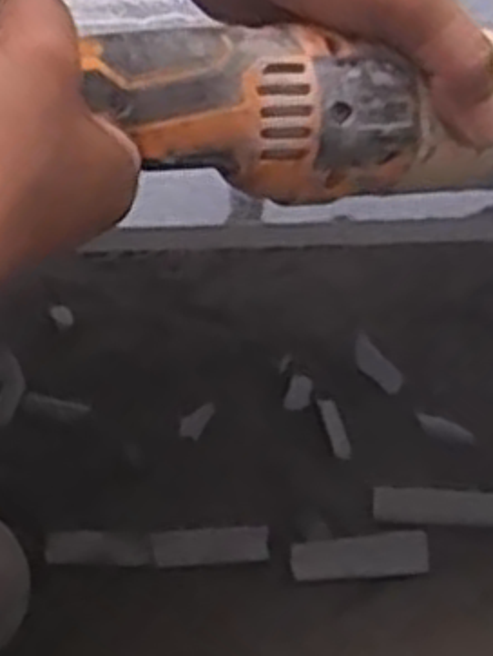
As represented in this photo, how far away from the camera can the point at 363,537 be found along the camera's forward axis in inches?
26.47

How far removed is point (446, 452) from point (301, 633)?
0.149m

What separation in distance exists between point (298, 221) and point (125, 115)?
6.23 inches

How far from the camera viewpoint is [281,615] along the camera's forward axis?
0.649m

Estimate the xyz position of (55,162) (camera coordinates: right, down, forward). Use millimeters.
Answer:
(-60, -52, 372)

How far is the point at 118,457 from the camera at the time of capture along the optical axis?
27.58 inches

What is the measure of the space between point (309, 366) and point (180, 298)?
0.097 metres

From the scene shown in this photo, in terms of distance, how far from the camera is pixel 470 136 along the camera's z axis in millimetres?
458

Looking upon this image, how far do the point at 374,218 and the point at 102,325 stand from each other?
0.822 feet

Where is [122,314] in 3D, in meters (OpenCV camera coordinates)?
(-0.081, -0.009, 0.767)

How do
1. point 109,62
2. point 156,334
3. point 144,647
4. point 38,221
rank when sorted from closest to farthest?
point 38,221 → point 109,62 → point 144,647 → point 156,334

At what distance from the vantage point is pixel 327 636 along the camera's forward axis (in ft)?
2.110

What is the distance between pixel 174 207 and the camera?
1.830ft

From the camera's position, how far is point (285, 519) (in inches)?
26.69

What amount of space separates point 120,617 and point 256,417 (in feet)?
0.490

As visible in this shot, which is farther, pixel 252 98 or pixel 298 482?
pixel 298 482

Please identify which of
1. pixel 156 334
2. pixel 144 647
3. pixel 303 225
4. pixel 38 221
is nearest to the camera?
pixel 38 221

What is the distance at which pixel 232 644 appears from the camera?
64.0cm

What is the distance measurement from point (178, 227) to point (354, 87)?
0.474ft

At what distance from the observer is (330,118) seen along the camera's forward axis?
441 mm

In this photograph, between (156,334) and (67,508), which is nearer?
(67,508)

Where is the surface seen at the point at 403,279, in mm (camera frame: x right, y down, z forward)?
(105, -32, 810)

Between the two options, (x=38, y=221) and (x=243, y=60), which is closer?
(x=38, y=221)
